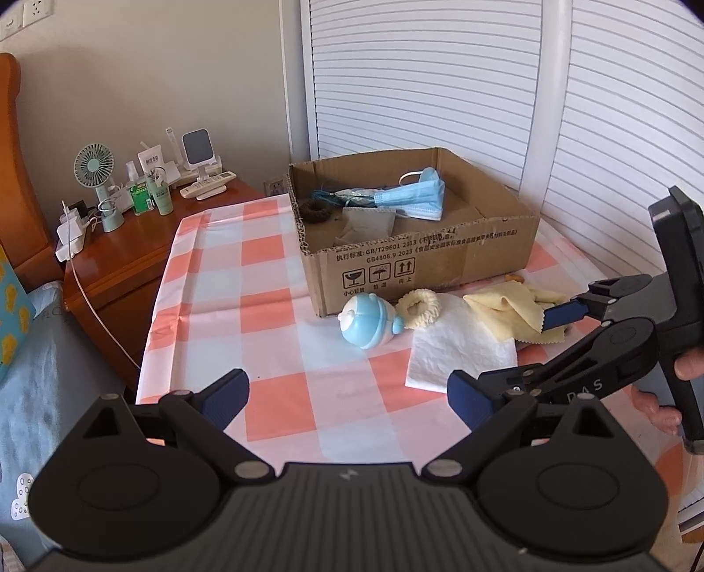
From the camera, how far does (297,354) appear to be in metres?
0.282

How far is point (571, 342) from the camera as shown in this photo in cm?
26.5

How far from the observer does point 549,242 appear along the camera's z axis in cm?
39.0

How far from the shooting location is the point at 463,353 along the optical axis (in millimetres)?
265

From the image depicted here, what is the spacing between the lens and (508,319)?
0.275 m

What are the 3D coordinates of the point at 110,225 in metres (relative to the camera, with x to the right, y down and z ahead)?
(-0.536, -0.154, 0.588)

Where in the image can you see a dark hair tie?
(316, 210)

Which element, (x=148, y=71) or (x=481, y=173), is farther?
(x=148, y=71)

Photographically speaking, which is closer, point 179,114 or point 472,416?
point 472,416

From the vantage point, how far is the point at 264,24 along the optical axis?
0.702m

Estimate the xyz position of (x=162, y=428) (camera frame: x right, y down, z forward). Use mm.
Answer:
(-51, 37, 75)

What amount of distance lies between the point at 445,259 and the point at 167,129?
0.755 metres

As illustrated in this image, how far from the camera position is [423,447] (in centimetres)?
21.2

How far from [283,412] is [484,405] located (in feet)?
0.600

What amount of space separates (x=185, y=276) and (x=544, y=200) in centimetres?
55.6

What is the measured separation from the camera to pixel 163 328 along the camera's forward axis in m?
0.303

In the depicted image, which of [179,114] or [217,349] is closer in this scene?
[217,349]

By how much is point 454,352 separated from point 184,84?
0.929 meters
